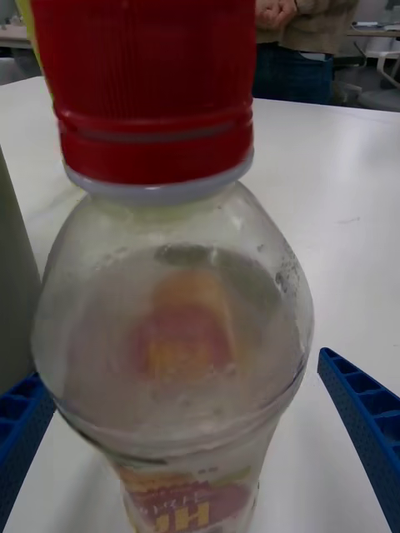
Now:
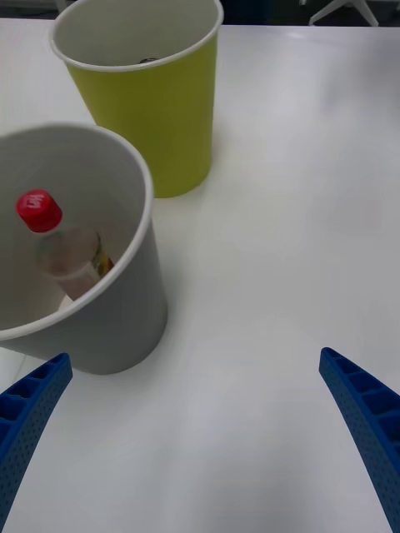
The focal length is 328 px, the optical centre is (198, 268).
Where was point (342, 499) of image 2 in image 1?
out of view
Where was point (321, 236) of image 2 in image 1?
[348, 298]
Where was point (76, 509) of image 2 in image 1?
out of view
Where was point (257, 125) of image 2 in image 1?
[277, 166]
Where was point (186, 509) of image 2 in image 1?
out of view
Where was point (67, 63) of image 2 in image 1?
out of view
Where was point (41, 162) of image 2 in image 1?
out of view
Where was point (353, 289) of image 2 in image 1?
out of view
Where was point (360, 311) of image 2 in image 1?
out of view
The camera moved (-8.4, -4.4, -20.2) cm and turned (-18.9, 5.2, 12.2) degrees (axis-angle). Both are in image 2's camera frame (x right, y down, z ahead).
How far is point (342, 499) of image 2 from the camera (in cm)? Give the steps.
Match in image 1: out of view, so can't triangulate
Depth by eye ≈ 32.8 cm
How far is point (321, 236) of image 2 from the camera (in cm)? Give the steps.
Match in image 1: (348, 298)
Lens distortion: small
Without the rotation = (348, 298) rotated by (18.9, -5.2, -12.2) degrees = (310, 160)
Shift in y = 160 - 236 = -76 px
Pixels from centre = 160 - 268 = -108 px
Depth = (focal length × move down - pixels from centre × move ahead) / shift = (328 × (-4.4) - (-108) × (-20.2)) / (-76) = (-1443.2 - 2181.6) / (-76) = -3624.8 / (-76) = 47.7 cm
